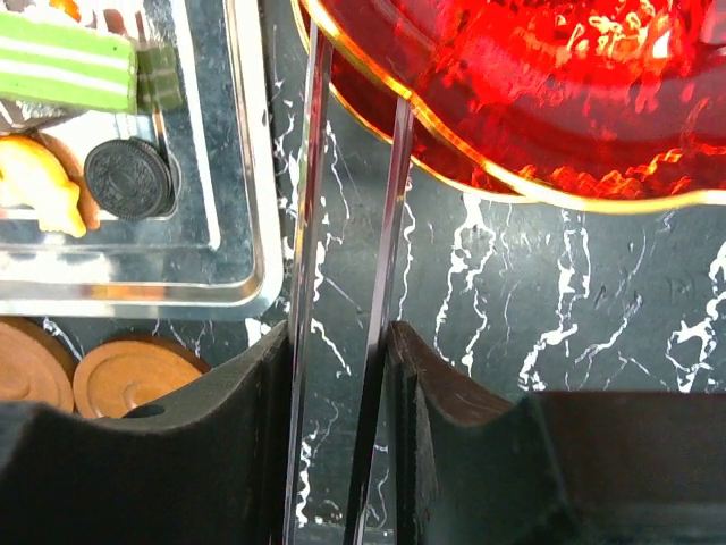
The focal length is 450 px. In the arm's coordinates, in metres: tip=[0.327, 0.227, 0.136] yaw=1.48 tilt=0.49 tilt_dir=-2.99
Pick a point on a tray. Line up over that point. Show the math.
Tray: at (205, 261)
Going straight down, the gripper lands at: (371, 223)
Offset right in the picture ≈ -0.103 m
Offset up in the picture ≈ -0.027 m
Picture right, in the arm's axes = (cos(yaw), sin(yaw)) = (cos(1.48), sin(1.48)) = (0.091, 0.996)
Picture up, in the arm's axes = (-sin(yaw), cos(yaw)) = (-0.996, 0.091)
Move = offset right × picture right + offset up × picture up = -0.103 × (0.091, 0.996) + (-0.027) × (-0.996, 0.091) = (0.018, -0.105) m
Target = tip + move = (0.327, 0.227) + (0.018, -0.105) = (0.345, 0.122) m
Distance to move = √(0.018² + (-0.105)²) = 0.107 m
Lined up already (within 0.02 m)? 0.107 ≥ 0.02, so no
